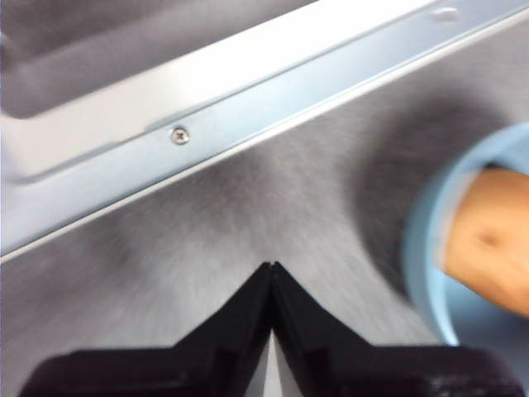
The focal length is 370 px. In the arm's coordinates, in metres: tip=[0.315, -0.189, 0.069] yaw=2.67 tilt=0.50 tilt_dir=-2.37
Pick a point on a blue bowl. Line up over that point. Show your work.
Blue bowl: pixel (461, 318)
Spot straight below the gripper: (250, 272)
Error right in the picture ~ 0.114 m
Error up in the picture ~ -0.026 m
Picture right, in the arm's axes = (cos(yaw), sin(yaw)) = (cos(2.67), sin(2.67)) = (-0.891, 0.454)
Picture up, in the arm's axes = (-sin(yaw), cos(yaw)) = (-0.454, -0.891)
Move = error right * picture right + error up * picture up = 0.114 * (-0.891, 0.454) + (-0.026) * (-0.454, -0.891) = (-0.090, 0.075) m
Goal = tip + move = (0.315, -0.189) + (-0.090, 0.075) = (0.225, -0.114) m
Distance to move = sqrt((-0.090)**2 + 0.075**2) = 0.117 m
Lined up already (within 0.02 m)? 0.117 >= 0.02, so no
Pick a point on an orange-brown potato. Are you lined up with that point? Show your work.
Orange-brown potato: pixel (488, 248)
Spot straight below the gripper: (250, 272)
Error right in the picture ~ 0.097 m
Error up in the picture ~ 0.012 m
Picture right, in the arm's axes = (cos(yaw), sin(yaw)) = (cos(2.67), sin(2.67)) = (-0.891, 0.454)
Picture up, in the arm's axes = (-sin(yaw), cos(yaw)) = (-0.454, -0.891)
Move = error right * picture right + error up * picture up = 0.097 * (-0.891, 0.454) + 0.012 * (-0.454, -0.891) = (-0.092, 0.033) m
Goal = tip + move = (0.315, -0.189) + (-0.092, 0.033) = (0.223, -0.156) m
Distance to move = sqrt((-0.092)**2 + 0.033**2) = 0.098 m
Lined up (within 0.02 m)? 0.098 >= 0.02, so no
